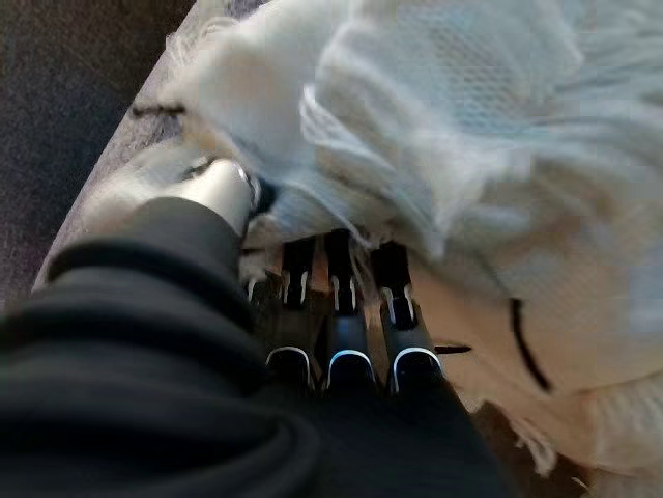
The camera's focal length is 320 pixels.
(1) the depth at the surface at (401, 53)? [cm] No need to be exact.
Solution: 9
(2) Compare the depth of the surface at (29, 71) and the surface at (449, 123); which is closer to the camera?
Solution: surface at (449, 123)
(3) Quick check: how far is the surface at (32, 122) from the surface at (449, 123)? [cm] No need to be exact.
Solution: 77
(4) Which would the camera see as farther away: the surface at (236, 123) or the surface at (32, 122)?
Solution: surface at (32, 122)
(5) what is distance of the surface at (391, 98) to the camera
[cm] No need to be exact.
Solution: 9
